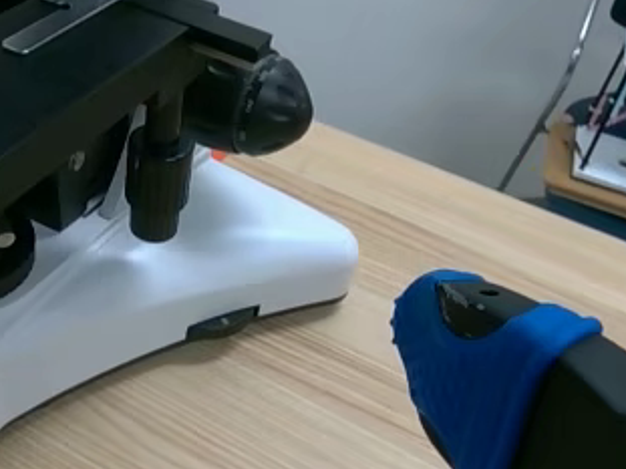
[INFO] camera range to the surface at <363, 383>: 42.1 centimetres.
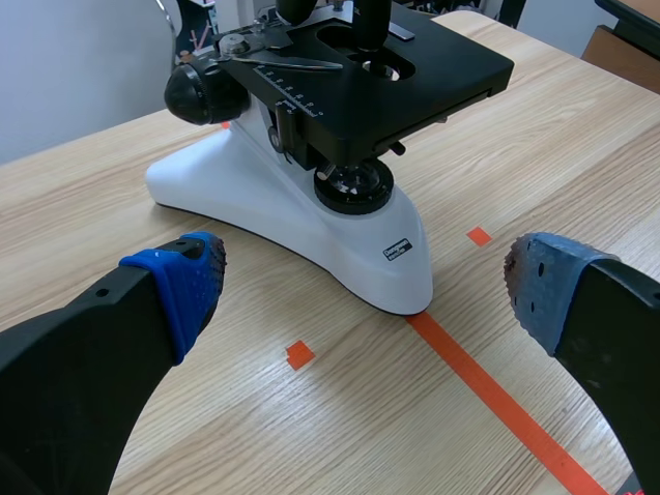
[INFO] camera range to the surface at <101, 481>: 7.8 centimetres.
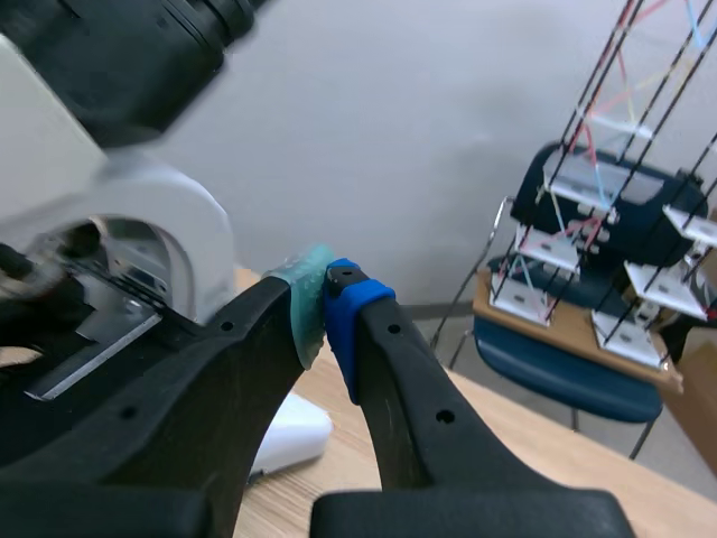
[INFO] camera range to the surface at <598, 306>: 124.5 centimetres.
